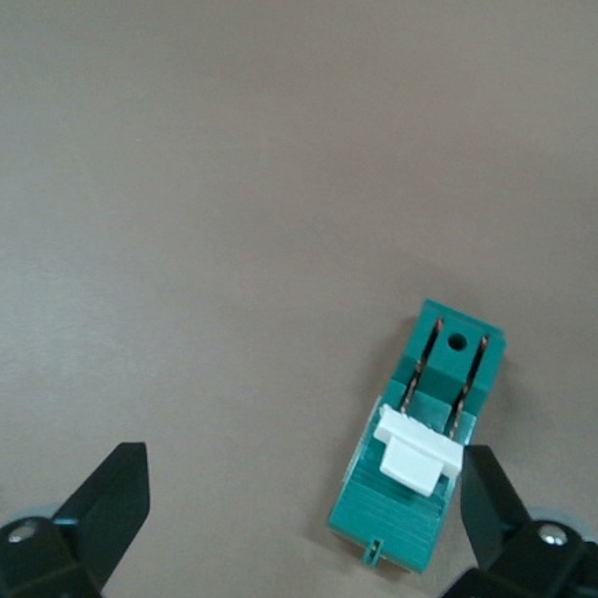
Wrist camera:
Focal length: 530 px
lateral correction for the switch at (428, 458)	right
sensor-to-switch at (428, 458) distance (centimetres)	21.5
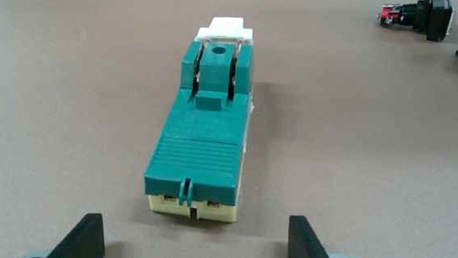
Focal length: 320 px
sensor-to-switch distance (centimetres)	16.3
